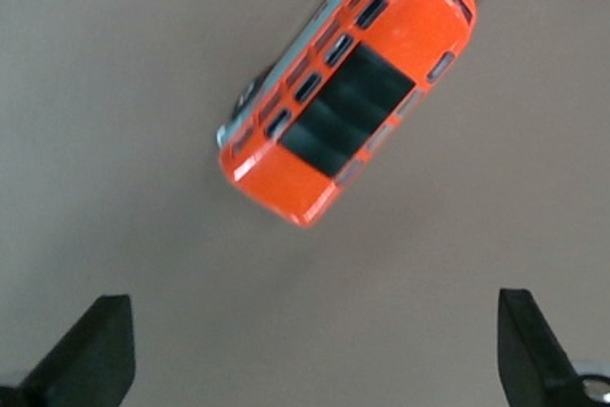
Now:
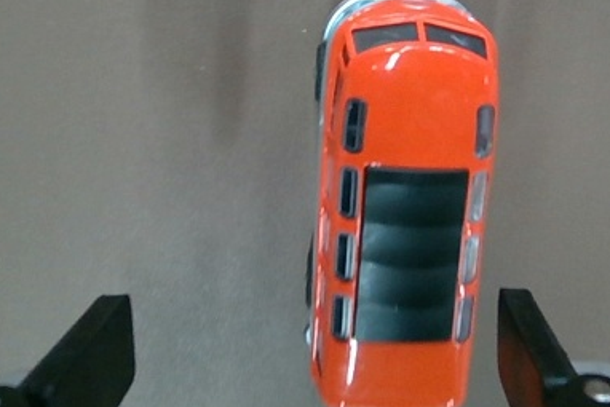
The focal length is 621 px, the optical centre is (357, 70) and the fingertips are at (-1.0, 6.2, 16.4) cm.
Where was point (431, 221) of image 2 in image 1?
[375, 99]
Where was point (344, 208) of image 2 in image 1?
[329, 58]
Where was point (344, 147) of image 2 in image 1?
[355, 21]
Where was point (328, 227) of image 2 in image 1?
[304, 62]
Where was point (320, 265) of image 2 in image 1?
[282, 82]
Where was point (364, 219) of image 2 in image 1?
[337, 72]
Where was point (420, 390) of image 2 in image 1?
[290, 197]
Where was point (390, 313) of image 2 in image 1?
[309, 139]
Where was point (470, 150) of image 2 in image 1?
[424, 73]
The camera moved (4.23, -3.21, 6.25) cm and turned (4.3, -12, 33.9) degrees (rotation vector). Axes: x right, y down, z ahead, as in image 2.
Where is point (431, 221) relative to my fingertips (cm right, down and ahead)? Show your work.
Same point in image 1: (375, 99)
Lens distortion: small
Corrected for the turn = (375, 99) rotated by (-4.3, 12, -33.9) degrees = (528, 91)
Shift in y = 91 − 221 = -130 px
Pixels from centre = 91 − 70 = 21 px
Depth = (focal length × move down − pixels from centre × move ahead) / shift = (621 × (-3.21) − 21 × 6.25) / (-130) = (-1993.41 − 131.25) / (-130) = -2124.66 / (-130) = 16.3 cm
Right of the camera = (x − centre x) × depth / focal length = (431 − 357) × 16.3 / 621 = 1.9 cm
Down from the camera = (y − centre y) × depth / focal length = (221 − 70) × 16.3 / 621 = 4.0 cm
From the fingertips = (right, down, depth) − fingertips = (1.9, 4.0, 16.3) − (-1.0, 6.2, 16.4) = (2.9, -2.2, -0.1) cm
Is that point where the fingertips would close? no
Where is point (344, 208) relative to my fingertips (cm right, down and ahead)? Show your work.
Same point in image 1: (329, 58)
Lens distortion: small
Corrected for the turn = (329, 58) rotated by (-4.3, 12, -33.9) degrees = (464, 82)
Shift in y = 82 − 208 = -126 px
Pixels from centre = 82 − 70 = 12 px
Depth = (focal length × move down − pixels from centre × move ahead) / shift = (621 × (-3.21) − 12 × 6.25) / (-126) = (-1993.41 − 75) / (-126) = -2068.41 / (-126) = 16.4 cm
Right of the camera = (x − centre x) × depth / focal length = (344 − 357) × 16.4 / 621 = -0.3 cm
Down from the camera = (y − centre y) × depth / focal length = (208 − 70) × 16.4 / 621 = 3.6 cm
From the fingertips = (right, down, depth) − fingertips = (-0.3, 3.6, 16.4) − (-1.0, 6.2, 16.4) = (0.7, -2.6, 0.0) cm
Is that point where the fingertips would close? no
